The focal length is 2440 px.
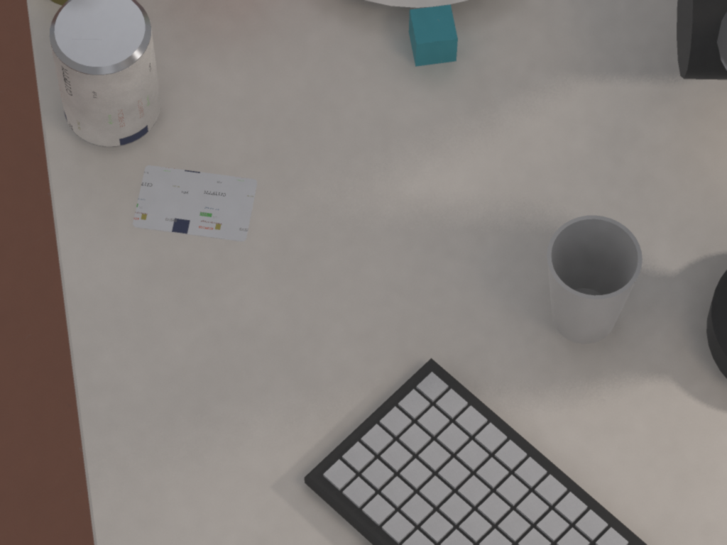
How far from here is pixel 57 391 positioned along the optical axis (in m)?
2.598

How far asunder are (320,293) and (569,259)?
0.610 ft

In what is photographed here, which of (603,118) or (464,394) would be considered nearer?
(464,394)

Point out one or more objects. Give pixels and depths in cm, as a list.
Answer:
- block (433, 35): 186.3 cm

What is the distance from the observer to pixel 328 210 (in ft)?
5.998

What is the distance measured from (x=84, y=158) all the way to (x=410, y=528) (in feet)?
1.287

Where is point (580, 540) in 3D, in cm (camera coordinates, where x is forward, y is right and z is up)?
(168.7, 15.0, -18.5)

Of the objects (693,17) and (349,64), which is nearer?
(693,17)

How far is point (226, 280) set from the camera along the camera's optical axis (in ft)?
5.906

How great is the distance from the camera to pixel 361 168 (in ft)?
6.054

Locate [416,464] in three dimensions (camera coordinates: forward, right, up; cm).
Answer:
(171.4, 3.7, -13.5)

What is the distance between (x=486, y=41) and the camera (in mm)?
1899

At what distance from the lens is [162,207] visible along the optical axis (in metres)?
1.828

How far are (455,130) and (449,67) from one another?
57mm

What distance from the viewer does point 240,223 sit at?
1.822 meters

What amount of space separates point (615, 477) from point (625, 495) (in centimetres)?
1.5

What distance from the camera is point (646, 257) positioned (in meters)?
1.811
